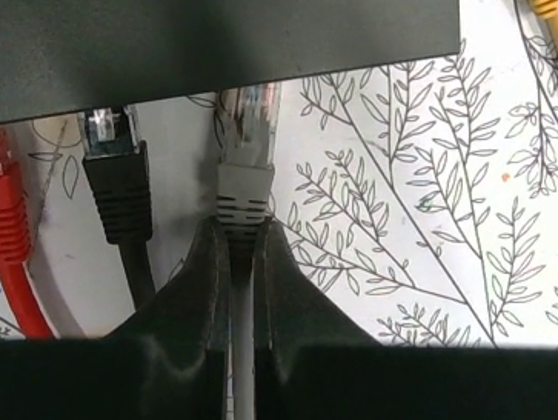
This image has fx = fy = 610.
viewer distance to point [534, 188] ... 0.159 m
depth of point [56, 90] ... 0.112 m
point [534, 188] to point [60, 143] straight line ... 0.120 m
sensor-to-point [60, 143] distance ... 0.140 m
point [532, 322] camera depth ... 0.176 m
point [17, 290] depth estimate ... 0.138 m
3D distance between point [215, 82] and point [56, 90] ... 0.030 m
